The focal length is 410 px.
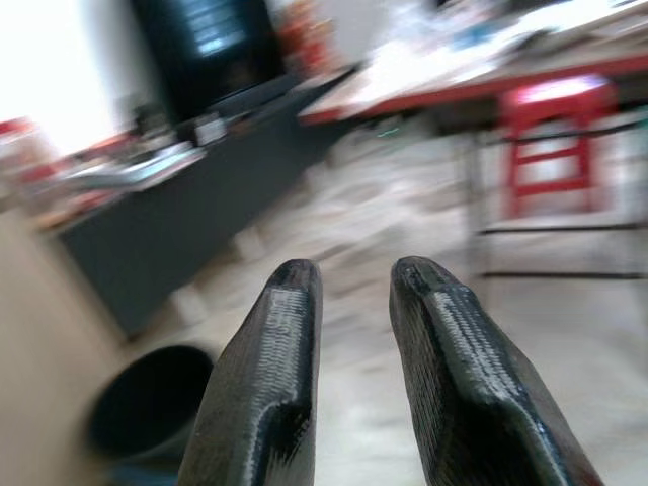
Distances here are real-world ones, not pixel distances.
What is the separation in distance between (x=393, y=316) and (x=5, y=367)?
95.2cm

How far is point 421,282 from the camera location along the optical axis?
0.262 feet

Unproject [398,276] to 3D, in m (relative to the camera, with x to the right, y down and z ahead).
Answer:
(0.015, 0.007, 0.089)

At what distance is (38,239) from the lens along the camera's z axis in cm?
85.6

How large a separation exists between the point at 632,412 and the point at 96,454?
1.113 metres

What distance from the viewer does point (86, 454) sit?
839 mm

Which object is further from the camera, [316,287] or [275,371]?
[316,287]

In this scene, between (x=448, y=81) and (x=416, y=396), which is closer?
(x=416, y=396)

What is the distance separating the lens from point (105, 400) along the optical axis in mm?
901

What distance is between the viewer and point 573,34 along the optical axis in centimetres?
60.6

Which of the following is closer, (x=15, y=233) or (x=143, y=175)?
(x=15, y=233)

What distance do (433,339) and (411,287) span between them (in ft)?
0.050

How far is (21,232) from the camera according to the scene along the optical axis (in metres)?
0.812

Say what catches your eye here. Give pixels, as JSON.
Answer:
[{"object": "bin", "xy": [152, 404]}]

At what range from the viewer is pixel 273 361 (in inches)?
2.41

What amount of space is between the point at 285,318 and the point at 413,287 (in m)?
0.026

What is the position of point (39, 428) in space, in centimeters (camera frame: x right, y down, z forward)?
(-57.1, 36.9, 81.2)

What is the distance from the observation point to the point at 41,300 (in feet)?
2.713
